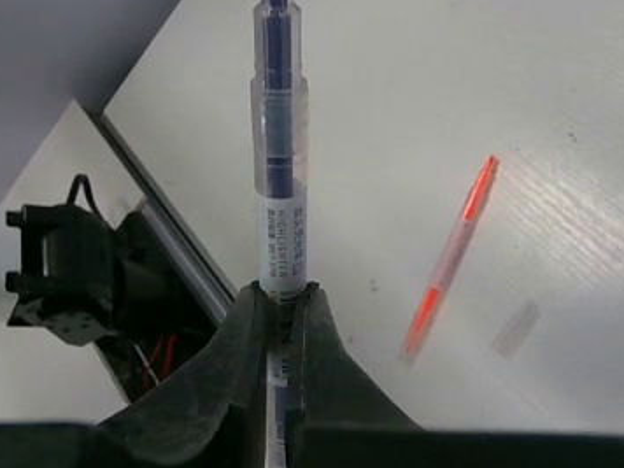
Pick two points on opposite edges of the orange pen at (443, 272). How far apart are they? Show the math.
True span ≈ 14.4 cm
Edges: (404, 361), (495, 158)
Span in the image = sqrt((495 - 404)^2 + (361 - 158)^2) = 222 px
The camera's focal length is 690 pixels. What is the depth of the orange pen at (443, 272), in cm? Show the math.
Depth = focal length * true span / span in the image = 690 * 14.4 / 222 = 44.8 cm
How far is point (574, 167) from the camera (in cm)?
41.4
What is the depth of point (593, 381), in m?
0.374
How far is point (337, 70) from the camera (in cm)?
54.9
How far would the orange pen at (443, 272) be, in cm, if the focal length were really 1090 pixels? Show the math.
Depth = focal length * true span / span in the image = 1090 * 14.4 / 222 = 70.7 cm
